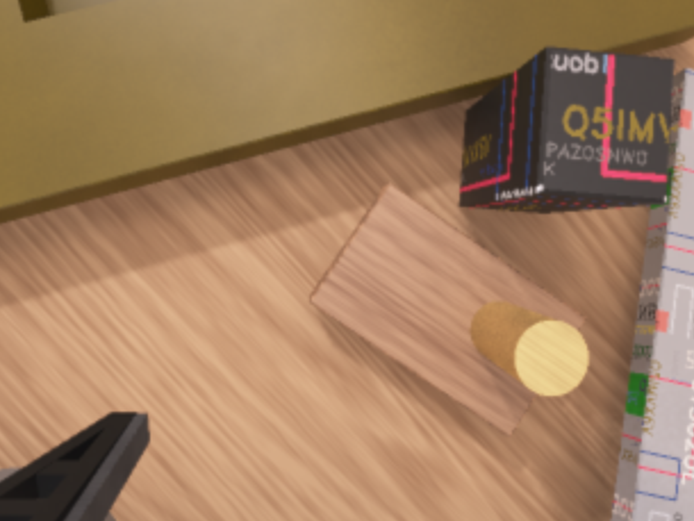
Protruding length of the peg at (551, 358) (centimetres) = 3.5
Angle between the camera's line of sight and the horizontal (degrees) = 86
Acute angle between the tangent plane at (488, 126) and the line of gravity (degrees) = 0
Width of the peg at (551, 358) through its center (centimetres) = 1.5
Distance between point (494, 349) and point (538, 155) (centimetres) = 4.6
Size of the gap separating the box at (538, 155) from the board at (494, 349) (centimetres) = 0.7
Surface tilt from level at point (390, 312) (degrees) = 0
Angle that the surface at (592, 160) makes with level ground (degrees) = 0
